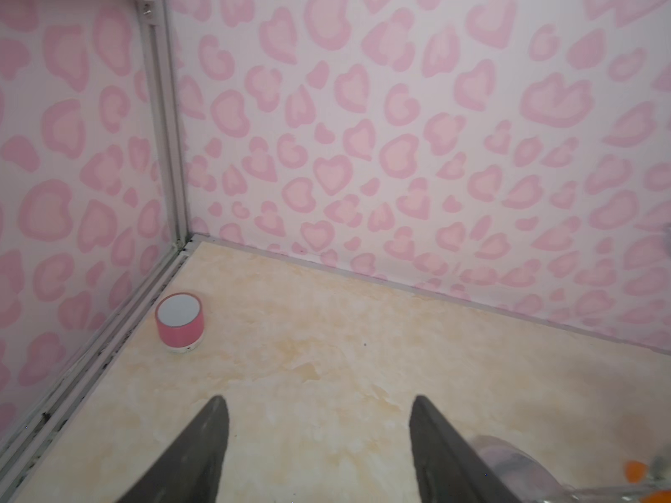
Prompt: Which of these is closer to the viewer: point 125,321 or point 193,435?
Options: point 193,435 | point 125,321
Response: point 193,435

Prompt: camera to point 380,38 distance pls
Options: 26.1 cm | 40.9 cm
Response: 40.9 cm

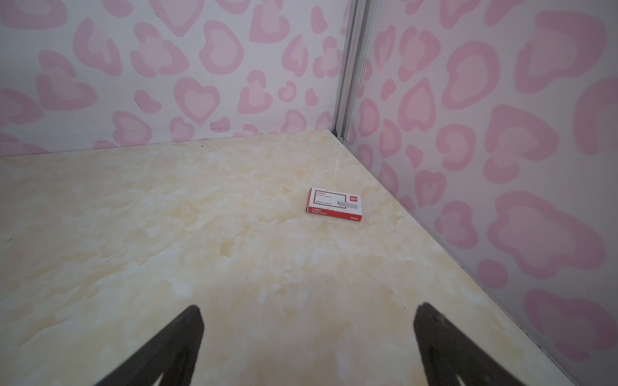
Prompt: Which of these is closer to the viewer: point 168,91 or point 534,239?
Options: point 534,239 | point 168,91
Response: point 534,239

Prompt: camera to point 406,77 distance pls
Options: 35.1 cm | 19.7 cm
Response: 35.1 cm

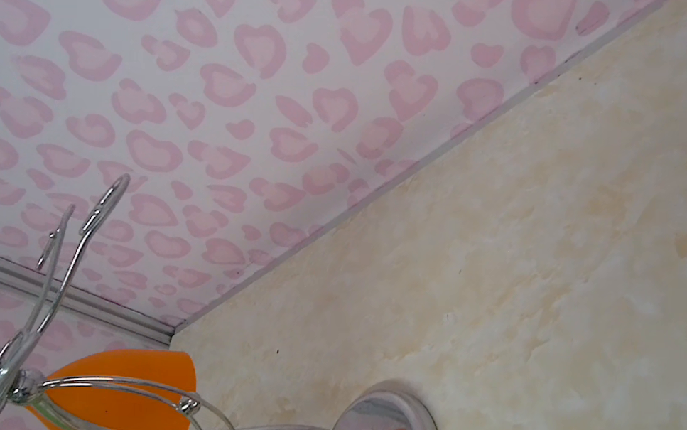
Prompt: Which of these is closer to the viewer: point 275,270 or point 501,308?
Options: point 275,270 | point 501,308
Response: point 501,308

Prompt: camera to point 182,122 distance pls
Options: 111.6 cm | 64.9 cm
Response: 64.9 cm

